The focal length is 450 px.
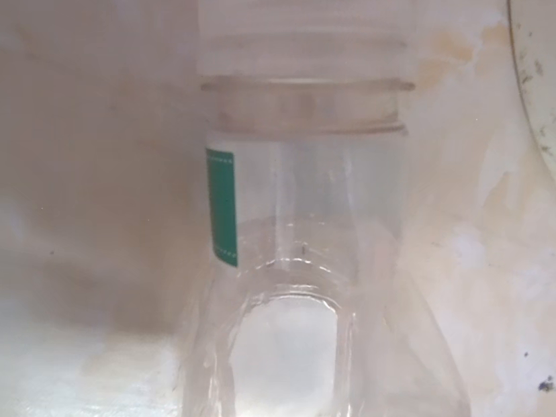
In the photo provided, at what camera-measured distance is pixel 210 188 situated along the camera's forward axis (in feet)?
0.381

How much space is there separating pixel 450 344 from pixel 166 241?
0.102 metres

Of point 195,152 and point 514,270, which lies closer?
point 195,152

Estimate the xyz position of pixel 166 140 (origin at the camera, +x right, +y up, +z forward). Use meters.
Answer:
(-0.026, 0.016, 0.112)

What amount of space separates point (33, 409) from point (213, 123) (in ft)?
0.259

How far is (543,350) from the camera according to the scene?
0.168 meters

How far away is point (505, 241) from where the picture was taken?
150 mm

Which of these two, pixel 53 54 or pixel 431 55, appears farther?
pixel 431 55

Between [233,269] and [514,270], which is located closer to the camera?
[233,269]

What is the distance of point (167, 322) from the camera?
12.2cm

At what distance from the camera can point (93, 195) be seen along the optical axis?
0.361 feet

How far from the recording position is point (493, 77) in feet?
0.442

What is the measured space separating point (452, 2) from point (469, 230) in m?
0.067

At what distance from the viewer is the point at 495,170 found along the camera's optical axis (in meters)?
0.143

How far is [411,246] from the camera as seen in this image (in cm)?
13.9

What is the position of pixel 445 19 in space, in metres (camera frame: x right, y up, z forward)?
(0.049, 0.051, 0.126)

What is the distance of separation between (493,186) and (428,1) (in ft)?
0.196
